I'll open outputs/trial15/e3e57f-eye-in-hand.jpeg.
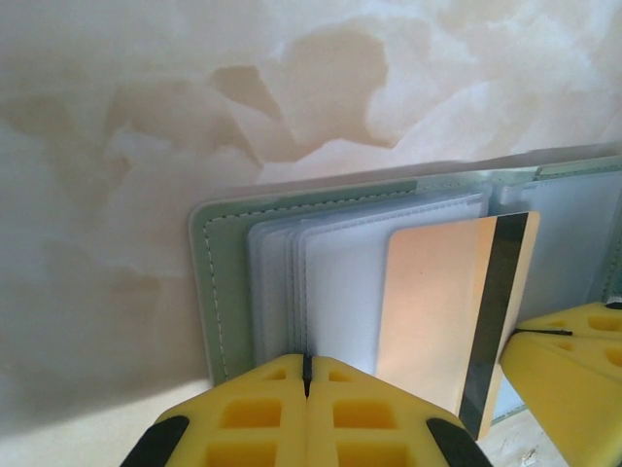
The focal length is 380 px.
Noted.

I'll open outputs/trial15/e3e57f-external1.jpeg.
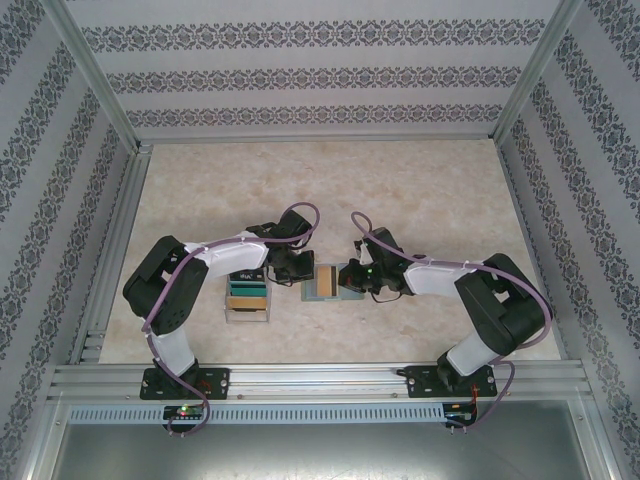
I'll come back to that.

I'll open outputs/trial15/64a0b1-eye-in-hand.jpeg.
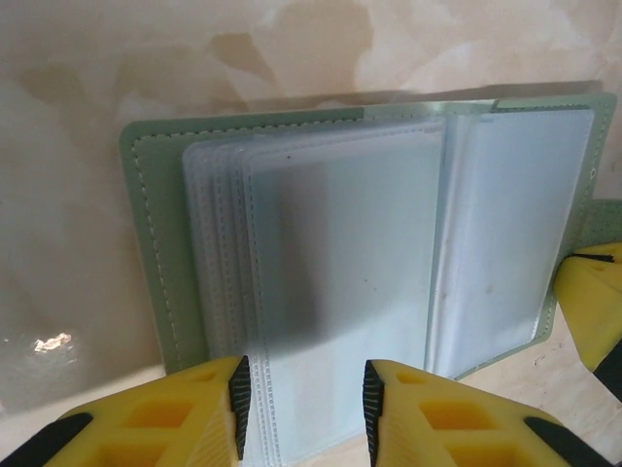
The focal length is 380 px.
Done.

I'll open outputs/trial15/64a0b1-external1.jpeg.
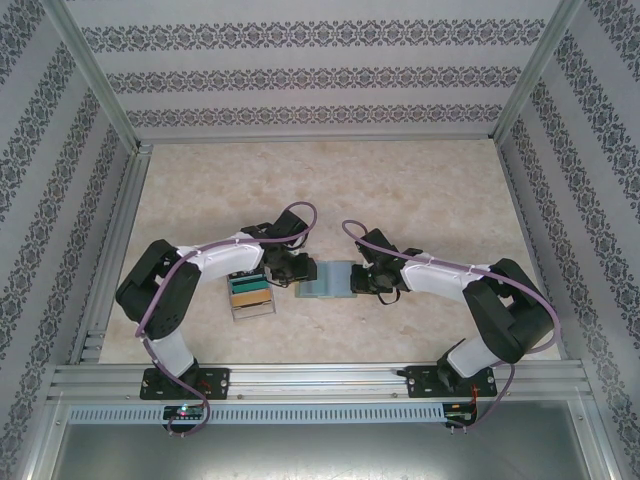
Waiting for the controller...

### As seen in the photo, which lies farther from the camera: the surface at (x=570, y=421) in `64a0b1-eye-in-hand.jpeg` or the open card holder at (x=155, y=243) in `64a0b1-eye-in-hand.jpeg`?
That would be the surface at (x=570, y=421) in `64a0b1-eye-in-hand.jpeg`.

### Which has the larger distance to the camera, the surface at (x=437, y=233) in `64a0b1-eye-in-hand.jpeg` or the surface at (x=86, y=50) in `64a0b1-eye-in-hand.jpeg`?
The surface at (x=437, y=233) in `64a0b1-eye-in-hand.jpeg`, I'd say.

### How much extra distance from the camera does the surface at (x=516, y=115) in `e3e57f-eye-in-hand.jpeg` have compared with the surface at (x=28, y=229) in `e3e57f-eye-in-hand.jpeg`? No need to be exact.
By about 0.04 m.

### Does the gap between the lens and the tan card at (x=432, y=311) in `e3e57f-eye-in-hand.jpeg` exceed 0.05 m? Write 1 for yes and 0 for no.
1

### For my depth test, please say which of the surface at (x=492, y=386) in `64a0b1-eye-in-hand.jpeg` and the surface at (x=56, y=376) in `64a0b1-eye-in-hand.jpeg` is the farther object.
The surface at (x=492, y=386) in `64a0b1-eye-in-hand.jpeg`, I'd say.

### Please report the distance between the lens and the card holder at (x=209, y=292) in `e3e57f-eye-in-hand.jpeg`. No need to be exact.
Roughly 0.09 m from the viewpoint.

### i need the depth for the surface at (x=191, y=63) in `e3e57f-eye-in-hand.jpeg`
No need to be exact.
Close to 0.07 m.

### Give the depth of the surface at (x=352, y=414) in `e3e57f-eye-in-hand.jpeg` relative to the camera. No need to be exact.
That's 0.07 m.

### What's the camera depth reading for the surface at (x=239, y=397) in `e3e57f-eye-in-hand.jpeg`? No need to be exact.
About 0.07 m from the camera.

